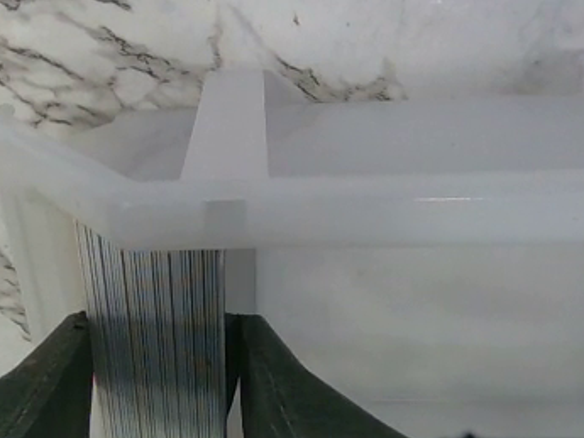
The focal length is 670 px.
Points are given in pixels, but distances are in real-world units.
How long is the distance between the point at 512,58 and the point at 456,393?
0.11 m

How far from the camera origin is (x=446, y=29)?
0.17 meters

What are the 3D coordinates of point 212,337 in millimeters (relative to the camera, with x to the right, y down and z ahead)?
(-16, 24, 130)

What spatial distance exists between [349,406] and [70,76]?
4.68 inches

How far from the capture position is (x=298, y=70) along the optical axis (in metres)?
0.17

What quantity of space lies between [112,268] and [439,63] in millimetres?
100

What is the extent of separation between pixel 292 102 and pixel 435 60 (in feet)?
0.12

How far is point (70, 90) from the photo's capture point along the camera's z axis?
6.70 inches

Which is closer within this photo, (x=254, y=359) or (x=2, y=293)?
(x=254, y=359)

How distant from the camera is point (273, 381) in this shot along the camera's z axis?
0.10 metres

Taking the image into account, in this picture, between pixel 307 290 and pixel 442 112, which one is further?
pixel 307 290

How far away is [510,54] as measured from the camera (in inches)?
6.89

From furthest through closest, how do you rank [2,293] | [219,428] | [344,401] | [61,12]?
[2,293] > [61,12] > [219,428] > [344,401]

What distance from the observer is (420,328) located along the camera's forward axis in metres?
0.21

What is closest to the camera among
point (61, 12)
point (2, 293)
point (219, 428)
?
point (219, 428)

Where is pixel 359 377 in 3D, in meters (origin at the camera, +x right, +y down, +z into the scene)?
(0.022, 0.052, 0.220)

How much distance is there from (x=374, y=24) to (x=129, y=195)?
9.3 cm

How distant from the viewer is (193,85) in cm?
17.2

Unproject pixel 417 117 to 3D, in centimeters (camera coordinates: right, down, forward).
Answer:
(3.1, -2.5, 17.3)

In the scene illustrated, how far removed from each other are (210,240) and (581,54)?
0.12 m

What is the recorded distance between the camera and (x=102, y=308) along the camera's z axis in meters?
0.13

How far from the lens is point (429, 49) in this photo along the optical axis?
173 millimetres

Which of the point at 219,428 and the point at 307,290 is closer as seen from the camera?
the point at 219,428
